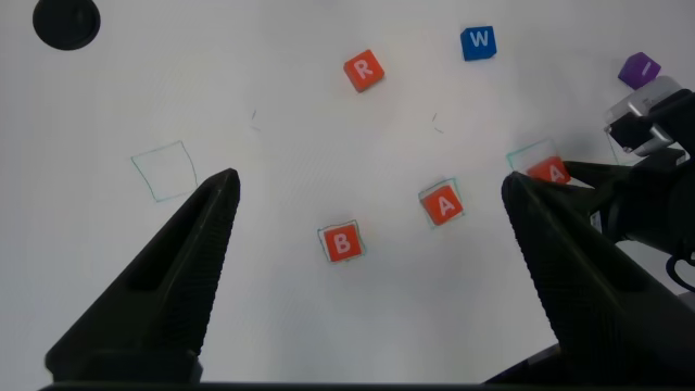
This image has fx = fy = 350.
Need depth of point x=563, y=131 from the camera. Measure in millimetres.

381 mm

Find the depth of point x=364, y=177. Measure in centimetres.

35.4 cm

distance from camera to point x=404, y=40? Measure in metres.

0.364 m

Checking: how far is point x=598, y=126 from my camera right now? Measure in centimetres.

38.7 cm

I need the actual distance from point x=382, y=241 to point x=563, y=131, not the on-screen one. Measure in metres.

0.234 m

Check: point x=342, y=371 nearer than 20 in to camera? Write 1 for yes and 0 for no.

1

